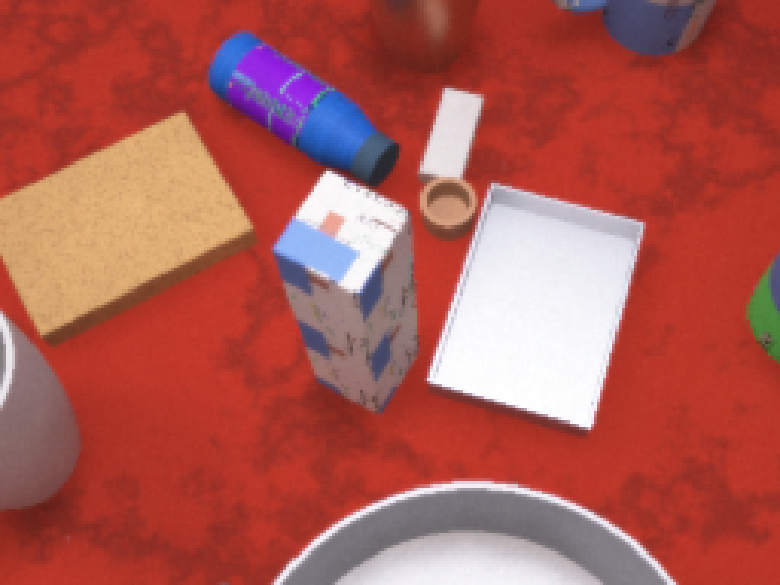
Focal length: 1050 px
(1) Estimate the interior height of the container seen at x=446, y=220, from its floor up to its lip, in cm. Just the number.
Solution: 1.6
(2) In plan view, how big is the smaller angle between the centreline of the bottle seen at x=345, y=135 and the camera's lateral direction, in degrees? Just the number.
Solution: 38
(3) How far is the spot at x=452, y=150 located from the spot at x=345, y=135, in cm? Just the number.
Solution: 6.6
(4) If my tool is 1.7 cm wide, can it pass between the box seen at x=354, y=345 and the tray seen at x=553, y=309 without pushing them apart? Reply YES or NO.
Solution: NO.
